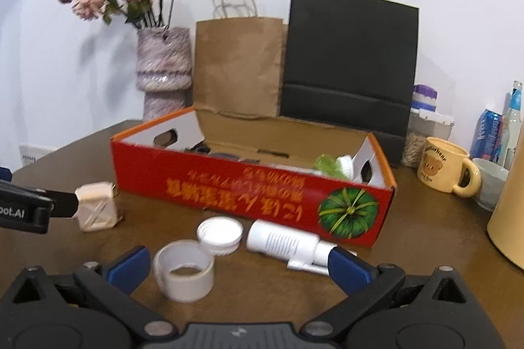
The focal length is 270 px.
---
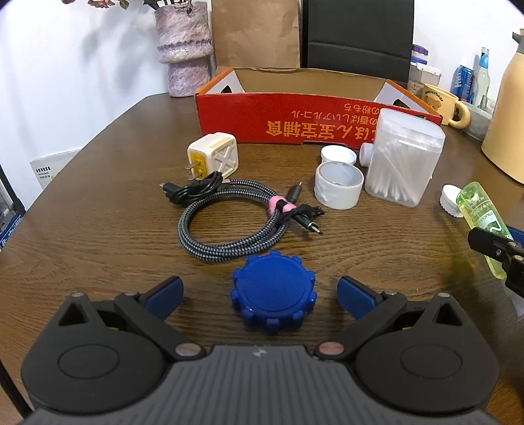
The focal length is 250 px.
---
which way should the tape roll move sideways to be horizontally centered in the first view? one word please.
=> right
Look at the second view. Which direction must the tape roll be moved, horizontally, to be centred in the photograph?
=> left
